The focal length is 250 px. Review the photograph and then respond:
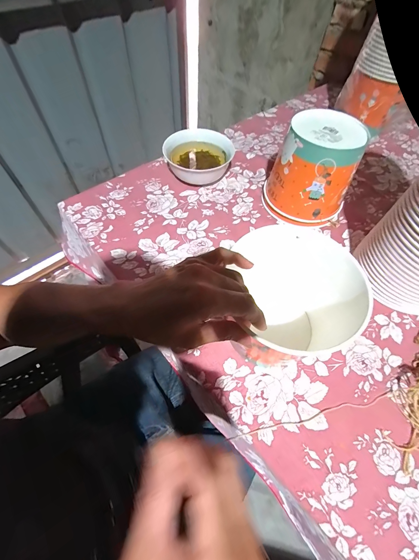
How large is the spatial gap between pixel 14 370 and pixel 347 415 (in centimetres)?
56.1

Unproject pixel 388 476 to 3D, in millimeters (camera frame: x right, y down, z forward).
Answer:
(214, 233, 297)

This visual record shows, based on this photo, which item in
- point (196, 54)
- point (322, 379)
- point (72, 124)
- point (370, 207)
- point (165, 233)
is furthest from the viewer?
point (72, 124)

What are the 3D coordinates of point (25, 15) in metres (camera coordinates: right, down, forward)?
(-0.526, -0.753, 0.714)

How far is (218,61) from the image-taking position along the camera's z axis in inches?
41.25

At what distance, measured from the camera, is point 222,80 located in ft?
3.581

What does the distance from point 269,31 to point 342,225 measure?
2.584 feet

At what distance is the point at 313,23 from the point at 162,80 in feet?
2.147

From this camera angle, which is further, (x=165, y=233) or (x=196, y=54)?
(x=196, y=54)

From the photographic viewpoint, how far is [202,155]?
0.551 m

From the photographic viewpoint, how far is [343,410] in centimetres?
33.3

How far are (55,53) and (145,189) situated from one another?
2.508 feet

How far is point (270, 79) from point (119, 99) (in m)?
0.676

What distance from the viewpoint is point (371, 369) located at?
36.3cm

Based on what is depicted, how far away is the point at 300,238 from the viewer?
0.332 meters

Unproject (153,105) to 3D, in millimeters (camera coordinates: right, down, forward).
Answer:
(-274, -848, 1216)

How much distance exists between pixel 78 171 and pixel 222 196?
1.323 m

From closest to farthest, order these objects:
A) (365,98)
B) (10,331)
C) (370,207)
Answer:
(10,331)
(370,207)
(365,98)

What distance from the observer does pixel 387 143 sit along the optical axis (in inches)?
26.46

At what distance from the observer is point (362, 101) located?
62.0 cm

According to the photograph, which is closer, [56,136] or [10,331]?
[10,331]

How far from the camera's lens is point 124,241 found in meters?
0.464

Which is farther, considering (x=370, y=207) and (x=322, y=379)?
(x=370, y=207)
